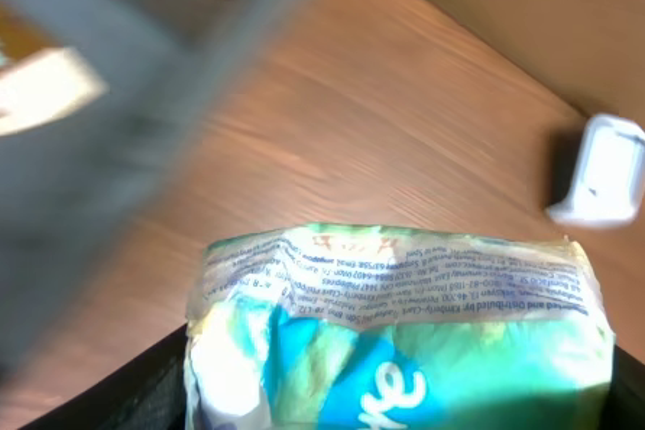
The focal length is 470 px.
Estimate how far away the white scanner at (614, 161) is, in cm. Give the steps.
Actual size ≈ 13.7 cm
Endpoints: (586, 227), (632, 122)
Size in pixels = √((632 − 586)² + (227 − 122)²) = 115 px
Distance = focal length × actual size ÷ size in pixels = 470 × 13.7 ÷ 115 = 56.0 cm
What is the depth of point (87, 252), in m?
0.383
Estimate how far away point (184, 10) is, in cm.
44.4
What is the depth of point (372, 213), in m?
0.516
